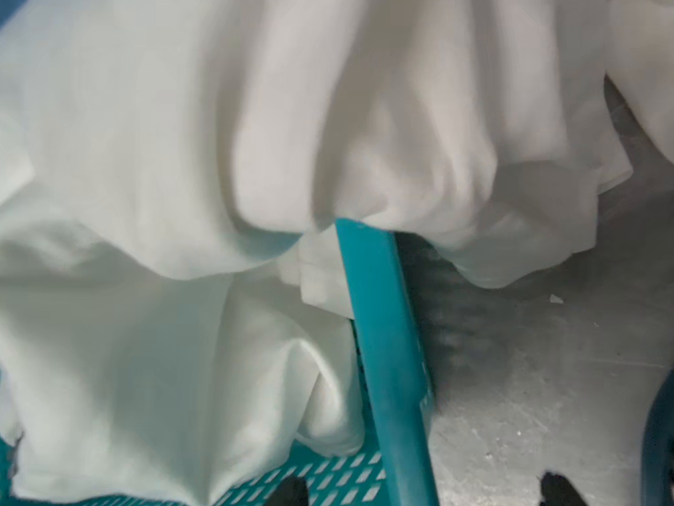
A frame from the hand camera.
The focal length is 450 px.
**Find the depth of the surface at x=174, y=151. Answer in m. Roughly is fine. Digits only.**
0.10

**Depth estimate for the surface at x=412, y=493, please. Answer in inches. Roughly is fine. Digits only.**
4

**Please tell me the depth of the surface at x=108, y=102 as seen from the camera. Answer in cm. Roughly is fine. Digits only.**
10

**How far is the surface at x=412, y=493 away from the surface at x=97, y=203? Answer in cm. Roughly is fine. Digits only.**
10

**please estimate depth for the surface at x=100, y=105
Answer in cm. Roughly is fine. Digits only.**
10

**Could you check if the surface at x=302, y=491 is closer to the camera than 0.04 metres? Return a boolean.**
False

